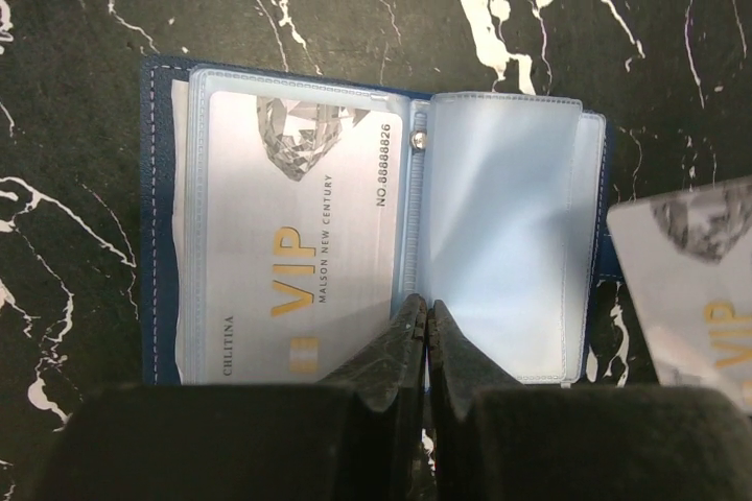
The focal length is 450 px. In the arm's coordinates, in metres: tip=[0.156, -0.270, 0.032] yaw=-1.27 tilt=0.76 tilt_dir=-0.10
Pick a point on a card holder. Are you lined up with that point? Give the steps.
Card holder: at (500, 235)
Going straight down, the gripper lands at: (410, 295)
Gap right in the image ≈ 0.025 m
Gap up in the image ≈ 0.024 m
Image right, in the arm's axes = (cos(yaw), sin(yaw)) = (cos(-1.27), sin(-1.27)) = (0.296, -0.955)
Image up, in the arm's axes = (-sin(yaw), cos(yaw)) = (0.955, 0.296)
Move = gap right × image right + gap up × image up = 0.025 × (0.296, -0.955) + 0.024 × (0.955, 0.296) = (0.030, -0.017) m
Goal = tip + move = (0.156, -0.270) + (0.030, -0.017) = (0.186, -0.287) m
Distance to move = √(0.030² + (-0.017)²) = 0.034 m
Lined up (within 0.02 m)? 0.034 ≥ 0.02, so no
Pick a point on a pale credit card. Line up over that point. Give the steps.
Pale credit card: at (746, 251)
Going straight down, the gripper lands at: (410, 295)
Gap right in the image ≈ 0.064 m
Gap up in the image ≈ 0.026 m
Image right, in the arm's axes = (cos(yaw), sin(yaw)) = (cos(-1.27), sin(-1.27)) = (0.296, -0.955)
Image up, in the arm's axes = (-sin(yaw), cos(yaw)) = (0.955, 0.296)
Move = gap right × image right + gap up × image up = 0.064 × (0.296, -0.955) + 0.026 × (0.955, 0.296) = (0.044, -0.053) m
Goal = tip + move = (0.156, -0.270) + (0.044, -0.053) = (0.200, -0.323) m
Distance to move = √(0.044² + (-0.053)²) = 0.069 m
Already lined up (within 0.02 m)? 0.069 ≥ 0.02, so no
